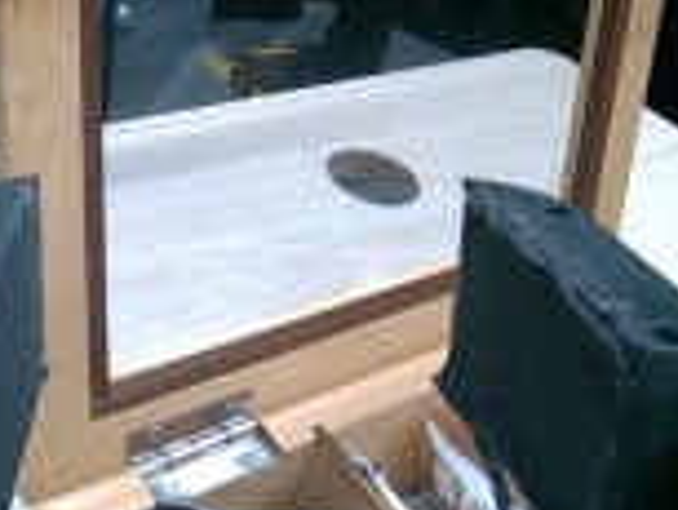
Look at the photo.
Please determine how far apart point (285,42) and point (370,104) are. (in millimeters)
Around 38 millimeters.
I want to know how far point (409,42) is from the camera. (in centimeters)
The depth is 26.7 centimeters.
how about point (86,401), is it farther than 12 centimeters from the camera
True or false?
true
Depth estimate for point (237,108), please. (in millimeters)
231 millimeters or so.
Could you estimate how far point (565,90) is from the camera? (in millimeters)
Roughly 322 millimeters from the viewpoint.
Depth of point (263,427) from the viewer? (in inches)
Roughly 10.2 inches.
